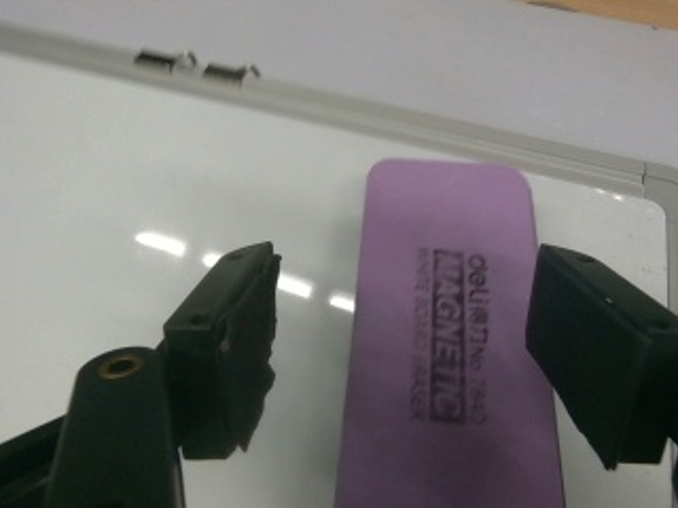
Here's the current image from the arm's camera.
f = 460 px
How distant is pixel x=244, y=261 from pixel x=509, y=104 (centimetres)?
16.7
How distant is pixel x=7, y=210 from pixel x=113, y=96 (centimetres)?
6.4
How distant is pixel x=632, y=365 from pixel x=181, y=339 (centimetres)?
6.4
